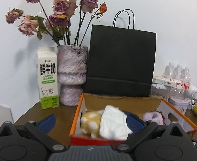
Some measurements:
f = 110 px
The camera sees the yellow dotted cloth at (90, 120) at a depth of 0.251 metres.
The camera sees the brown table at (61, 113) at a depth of 0.378 metres.
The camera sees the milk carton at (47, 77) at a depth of 0.376 metres.
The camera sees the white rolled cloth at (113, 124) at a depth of 0.221 metres.
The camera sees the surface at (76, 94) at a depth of 0.440 metres.
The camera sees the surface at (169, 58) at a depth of 0.497 metres.
